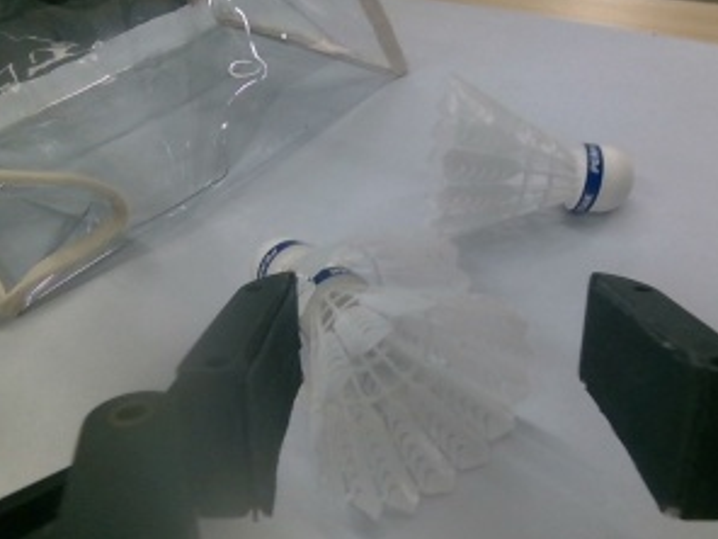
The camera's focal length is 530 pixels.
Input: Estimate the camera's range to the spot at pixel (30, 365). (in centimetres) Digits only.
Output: 21.3
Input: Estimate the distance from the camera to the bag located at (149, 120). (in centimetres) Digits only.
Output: 33.9
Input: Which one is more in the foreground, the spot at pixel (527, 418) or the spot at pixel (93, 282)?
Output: spot at pixel (527, 418)
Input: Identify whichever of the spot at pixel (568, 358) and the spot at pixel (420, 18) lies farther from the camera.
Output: spot at pixel (420, 18)
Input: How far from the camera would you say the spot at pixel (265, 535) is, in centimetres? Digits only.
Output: 14.7
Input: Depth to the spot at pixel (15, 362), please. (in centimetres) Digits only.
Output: 21.6
